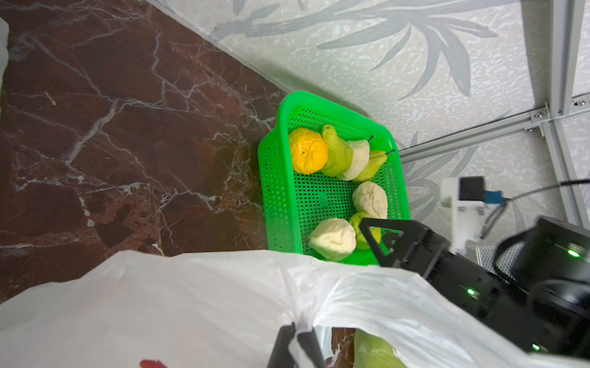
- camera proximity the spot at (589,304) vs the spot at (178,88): The spot at (589,304)
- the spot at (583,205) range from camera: 0.506 meters
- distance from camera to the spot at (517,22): 0.399 meters
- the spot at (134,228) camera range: 0.267 meters
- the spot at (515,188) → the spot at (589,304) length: 0.504 meters
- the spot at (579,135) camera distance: 0.546 meters
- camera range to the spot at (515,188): 0.604 meters
